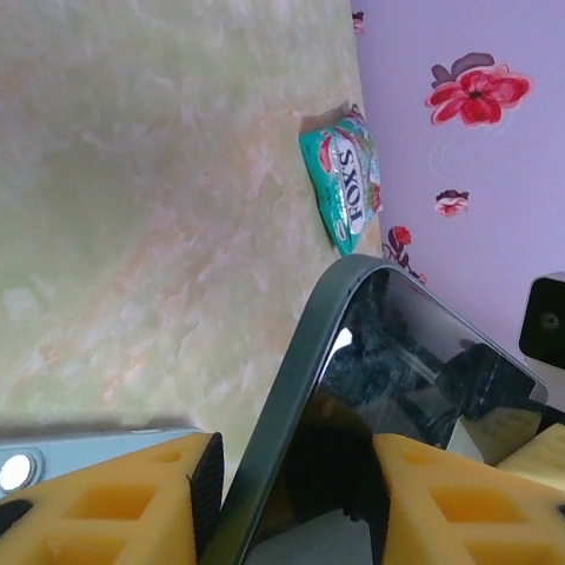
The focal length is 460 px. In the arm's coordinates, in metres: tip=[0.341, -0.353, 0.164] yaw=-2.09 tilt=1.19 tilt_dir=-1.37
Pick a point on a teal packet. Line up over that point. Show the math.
Teal packet: pixel (339, 153)
Spot straight below the gripper: (291, 426)
Offset right in the image ≈ 0.310 m
Offset up in the image ≈ 0.207 m
Image right, in the arm's axes = (cos(yaw), sin(yaw)) = (cos(-2.09), sin(-2.09)) = (-0.496, -0.868)
Image up, in the arm's axes = (-sin(yaw), cos(yaw)) = (0.868, -0.496)
Move = offset right × image right + offset up × image up = 0.310 × (-0.496, -0.868) + 0.207 × (0.868, -0.496) = (0.026, -0.372) m
Goal = tip + move = (0.341, -0.353) + (0.026, -0.372) = (0.367, -0.725) m
Length of the move = √(0.026² + (-0.372)²) = 0.373 m
Already lined up (within 0.02 m)? 0.373 ≥ 0.02, so no
